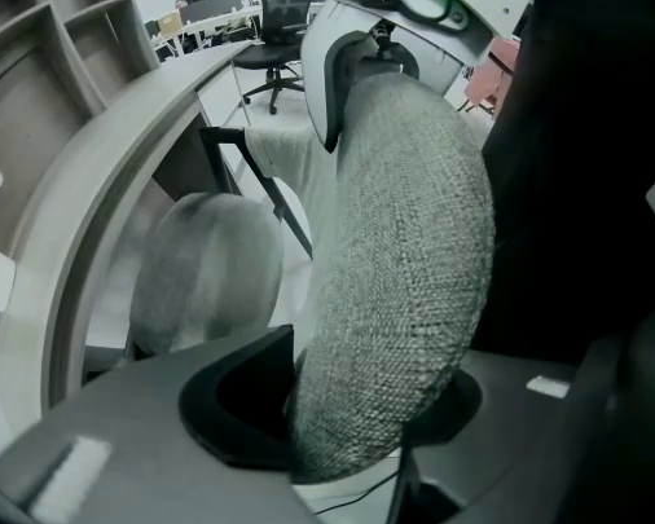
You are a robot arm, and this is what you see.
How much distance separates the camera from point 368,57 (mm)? 95 millimeters
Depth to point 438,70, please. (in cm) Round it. 8 centimeters
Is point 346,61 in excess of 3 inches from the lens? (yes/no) yes
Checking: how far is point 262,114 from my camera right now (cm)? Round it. 128 centimeters
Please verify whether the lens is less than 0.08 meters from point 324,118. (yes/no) no
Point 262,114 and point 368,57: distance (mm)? 1677 millimeters
